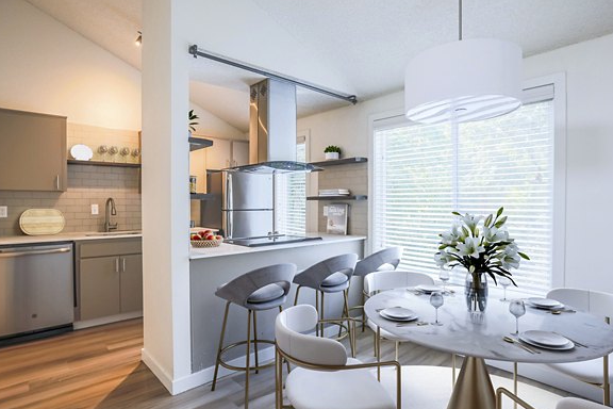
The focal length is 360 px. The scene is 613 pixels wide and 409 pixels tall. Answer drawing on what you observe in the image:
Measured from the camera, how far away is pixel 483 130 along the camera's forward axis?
3.03 metres

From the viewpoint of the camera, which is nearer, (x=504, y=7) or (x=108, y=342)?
(x=504, y=7)

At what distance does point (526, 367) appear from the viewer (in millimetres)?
2738

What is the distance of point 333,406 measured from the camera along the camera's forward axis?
1518 millimetres

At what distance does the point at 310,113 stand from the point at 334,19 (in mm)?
1559

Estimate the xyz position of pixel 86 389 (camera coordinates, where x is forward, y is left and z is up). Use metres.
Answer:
(2.61, 1.60, -1.35)

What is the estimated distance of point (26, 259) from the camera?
355 centimetres

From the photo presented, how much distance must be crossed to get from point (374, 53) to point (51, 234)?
411 centimetres

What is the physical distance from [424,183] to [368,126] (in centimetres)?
94

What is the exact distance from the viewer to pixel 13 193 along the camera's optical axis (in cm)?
406

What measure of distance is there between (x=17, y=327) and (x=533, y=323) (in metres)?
4.39

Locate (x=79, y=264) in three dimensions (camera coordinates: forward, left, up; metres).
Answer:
(3.87, 2.46, -0.65)

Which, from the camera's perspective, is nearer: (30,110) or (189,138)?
(189,138)

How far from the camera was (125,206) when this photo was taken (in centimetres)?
484

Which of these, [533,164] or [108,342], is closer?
[533,164]

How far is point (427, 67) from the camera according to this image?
1.72 metres

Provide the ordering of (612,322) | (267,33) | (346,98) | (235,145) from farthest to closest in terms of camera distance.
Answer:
(235,145) → (346,98) → (267,33) → (612,322)

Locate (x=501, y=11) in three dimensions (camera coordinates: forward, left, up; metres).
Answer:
(2.52, -1.40, 1.38)

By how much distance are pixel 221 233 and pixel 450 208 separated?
3061 millimetres

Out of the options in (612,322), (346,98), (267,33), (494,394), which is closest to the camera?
(494,394)

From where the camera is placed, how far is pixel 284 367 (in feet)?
9.55

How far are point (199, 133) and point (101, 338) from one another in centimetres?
317

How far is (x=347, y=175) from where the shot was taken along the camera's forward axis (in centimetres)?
422
